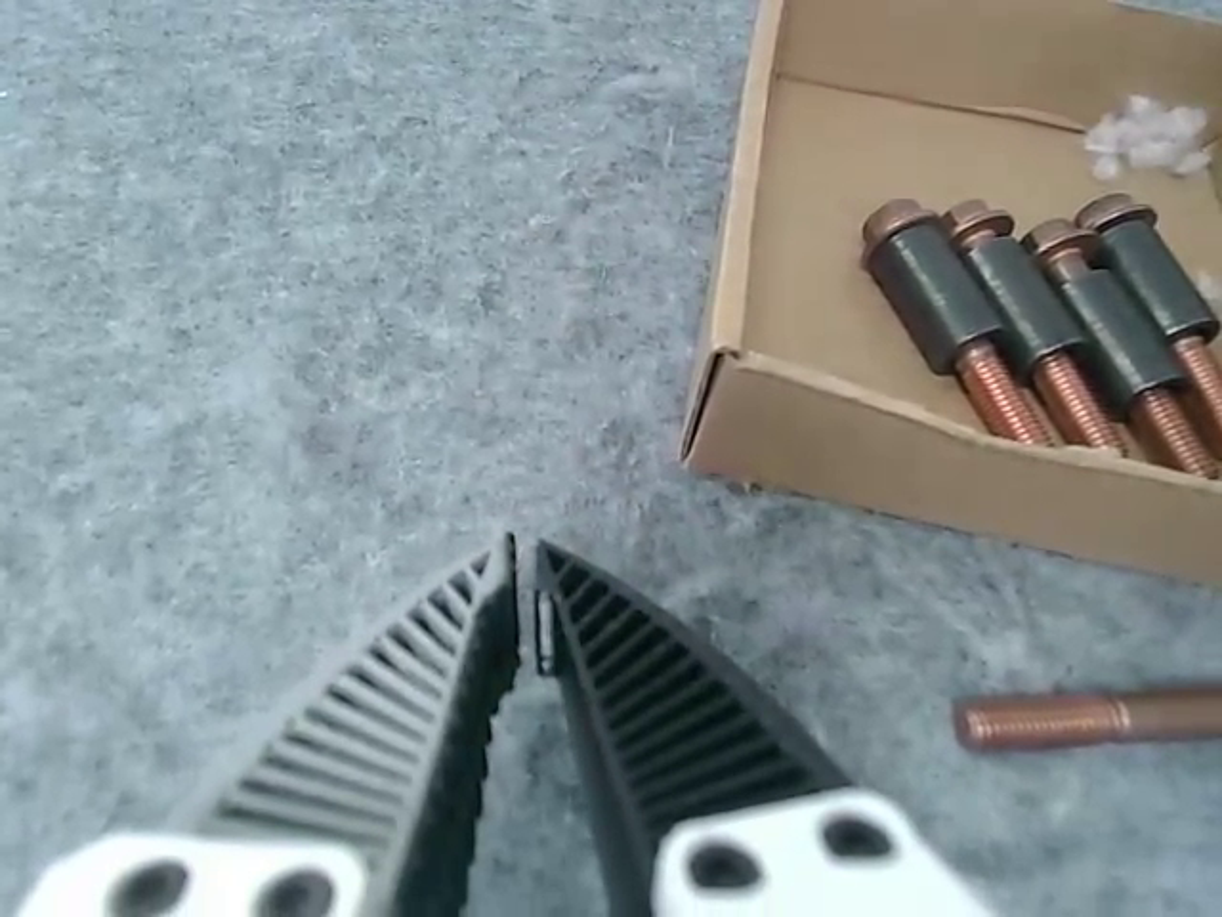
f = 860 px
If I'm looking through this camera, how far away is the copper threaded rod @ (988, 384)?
roughly 20 cm
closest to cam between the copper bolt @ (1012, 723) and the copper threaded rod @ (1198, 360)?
the copper bolt
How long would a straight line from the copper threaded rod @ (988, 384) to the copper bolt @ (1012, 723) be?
roughly 8 cm
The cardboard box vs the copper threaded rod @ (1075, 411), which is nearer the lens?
the cardboard box
